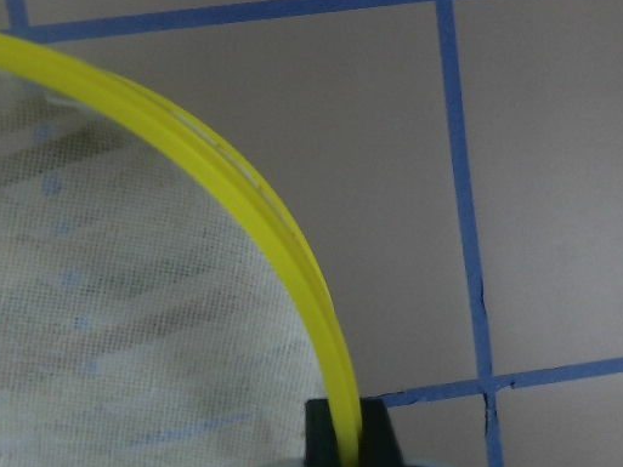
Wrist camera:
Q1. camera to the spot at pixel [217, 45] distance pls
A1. 310 millimetres.

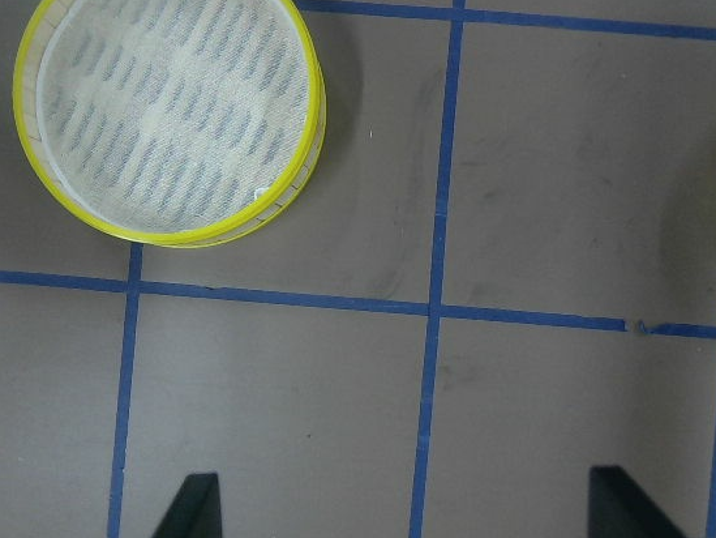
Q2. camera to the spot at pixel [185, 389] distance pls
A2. 490 millimetres.

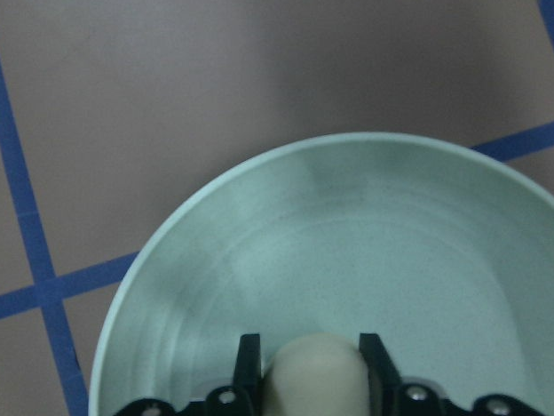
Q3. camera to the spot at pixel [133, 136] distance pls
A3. 177 millimetres.

